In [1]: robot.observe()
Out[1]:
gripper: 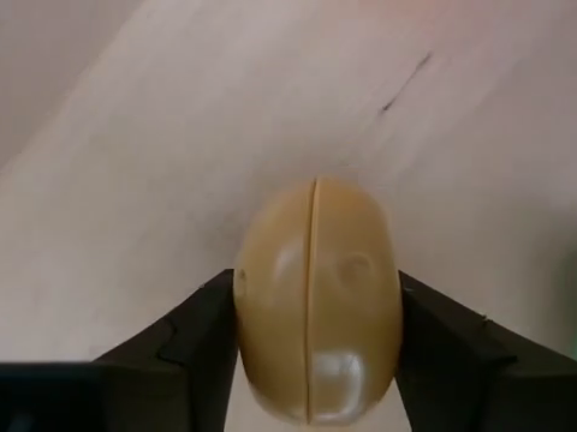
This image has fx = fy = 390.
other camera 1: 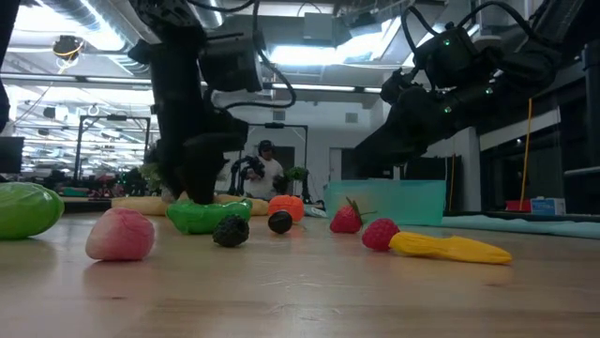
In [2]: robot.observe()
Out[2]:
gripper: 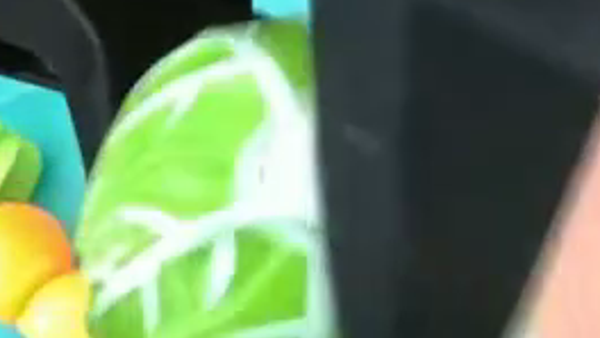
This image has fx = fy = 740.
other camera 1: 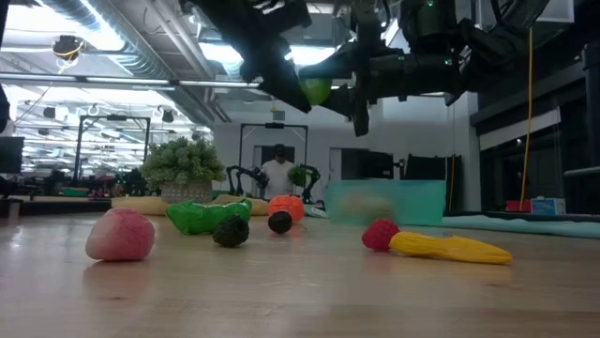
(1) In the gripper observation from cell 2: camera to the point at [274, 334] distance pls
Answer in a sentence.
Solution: The estimated depth of the point at [274, 334] from the camera is 2.5 inches.
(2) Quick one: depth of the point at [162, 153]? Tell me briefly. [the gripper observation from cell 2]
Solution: The point at [162, 153] sits 2.8 inches from the camera.
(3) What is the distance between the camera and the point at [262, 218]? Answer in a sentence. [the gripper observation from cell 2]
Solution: The distance between the lens and the point at [262, 218] is 2.5 inches.
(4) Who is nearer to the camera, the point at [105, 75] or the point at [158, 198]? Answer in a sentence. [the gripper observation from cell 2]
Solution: Weighing the point at [105, 75] against the point at [158, 198] for camera distance, the nearer is the point at [158, 198].
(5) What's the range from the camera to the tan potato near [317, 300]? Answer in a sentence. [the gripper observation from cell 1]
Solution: The depth at the tan potato near [317, 300] is 2.8 inches.
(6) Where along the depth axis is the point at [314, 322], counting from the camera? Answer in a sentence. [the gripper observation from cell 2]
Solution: From the lens, the point at [314, 322] is about 2.5 inches away.
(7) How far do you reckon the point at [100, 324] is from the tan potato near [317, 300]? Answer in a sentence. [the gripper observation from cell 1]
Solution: In the real scene, the point at [100, 324] and the tan potato near [317, 300] are separated by 2.6 inches, point to point.
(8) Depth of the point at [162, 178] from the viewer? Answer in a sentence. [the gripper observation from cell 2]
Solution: Along the camera's viewing axis, the point at [162, 178] is 2.8 inches out.
